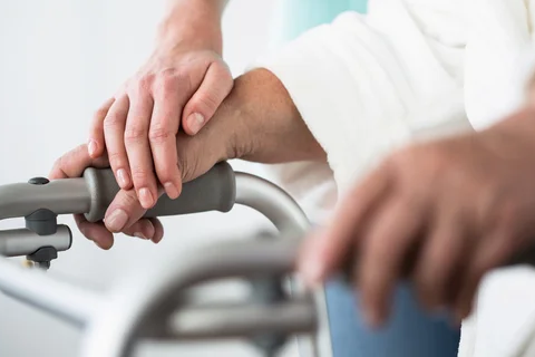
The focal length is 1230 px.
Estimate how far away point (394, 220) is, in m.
0.595
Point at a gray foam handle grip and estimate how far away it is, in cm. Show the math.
Position in the image: (186, 202)
Edges: (90, 195), (235, 192)
Apparent span = √((235 − 90)² + (195 − 192)²) = 145 px
Physical span ≈ 11.5 cm
Distance = focal length × physical span ÷ apparent span = 1230 × 11.5 ÷ 145 = 97.6 cm
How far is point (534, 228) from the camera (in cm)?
60.8
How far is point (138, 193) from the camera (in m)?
0.931
